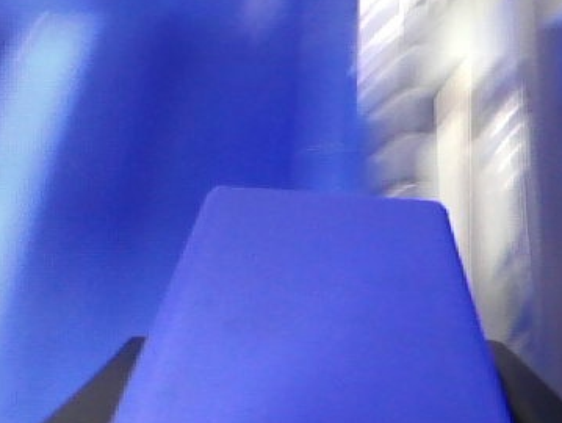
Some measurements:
Q1. Is the point at (545, 248) more in the foreground than the point at (251, 179)? Answer yes or no.
A1. Yes.

Q2. Is the point at (327, 290) more in the foreground than the point at (119, 216)? Answer yes or no.
A2. Yes.

Q3. Is the point at (61, 323) more in the foreground than the point at (354, 285)? Answer yes or no.
A3. No.

Q4. Give me the depth of the point at (548, 71).
A4. 45.5 centimetres.

